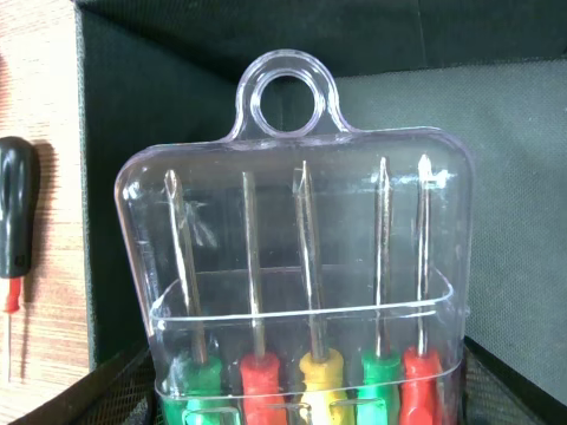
Question: Which is the more faraway one, the point at (135, 309) or the point at (221, 256)?
Answer: the point at (135, 309)

Question: Which is the more faraway one, the point at (564, 133) or the point at (8, 337)?
Answer: the point at (8, 337)

Question: Which is the more faraway one, the point at (264, 72) or the point at (67, 124)?
Answer: the point at (67, 124)

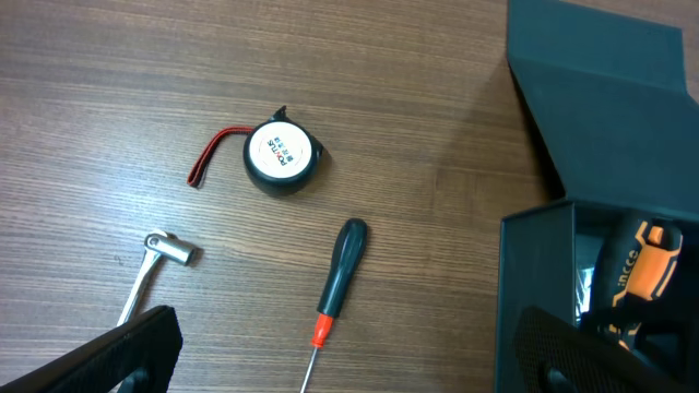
Question: Which is the more faraway one, the point at (450, 40) or the point at (145, 323)?
Answer: the point at (450, 40)

Question: Which is the more faraway one, the point at (215, 20) or the point at (630, 169)?
Answer: the point at (215, 20)

Question: Which is the more faraway one, the point at (597, 64) or the point at (108, 126)?
Answer: the point at (597, 64)

